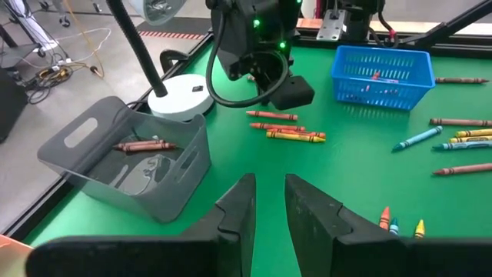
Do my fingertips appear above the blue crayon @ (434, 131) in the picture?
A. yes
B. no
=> B
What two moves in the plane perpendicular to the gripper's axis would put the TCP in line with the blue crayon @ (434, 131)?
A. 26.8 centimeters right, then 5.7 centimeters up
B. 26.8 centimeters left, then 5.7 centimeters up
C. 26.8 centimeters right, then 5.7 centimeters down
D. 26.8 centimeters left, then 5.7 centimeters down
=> C
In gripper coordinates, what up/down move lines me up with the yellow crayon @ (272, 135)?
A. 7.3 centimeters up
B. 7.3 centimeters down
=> B
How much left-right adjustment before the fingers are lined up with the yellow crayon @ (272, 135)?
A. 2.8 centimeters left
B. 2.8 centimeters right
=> B
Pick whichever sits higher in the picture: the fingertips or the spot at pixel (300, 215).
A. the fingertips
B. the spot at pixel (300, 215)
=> A
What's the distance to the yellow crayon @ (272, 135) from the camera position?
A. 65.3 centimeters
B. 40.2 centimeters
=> B
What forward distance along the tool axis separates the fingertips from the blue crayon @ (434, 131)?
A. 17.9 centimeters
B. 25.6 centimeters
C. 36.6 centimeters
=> B
